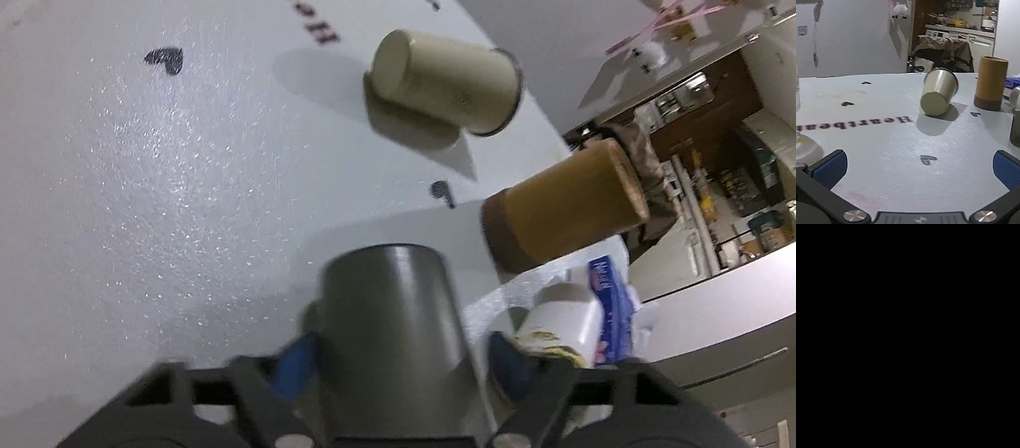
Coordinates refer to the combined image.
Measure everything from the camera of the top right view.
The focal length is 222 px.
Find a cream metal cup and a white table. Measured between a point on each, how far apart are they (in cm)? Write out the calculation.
Cream metal cup: pixel (939, 95), depth ≈ 41.7 cm
White table: pixel (891, 144), depth ≈ 32.8 cm
Gap in the image plane ≈ 11.0 cm
Depth gap = 41.7 - 32.8 = 8.9 cm
Total distance = √(gap in the image plane² + depth gap²) = √(11.0² + 8.9²) = 14.1 cm
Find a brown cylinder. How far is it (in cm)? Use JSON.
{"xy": [990, 83], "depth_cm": 48.1}
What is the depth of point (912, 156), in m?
0.303
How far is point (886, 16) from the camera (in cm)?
121.3
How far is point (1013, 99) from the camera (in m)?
0.491
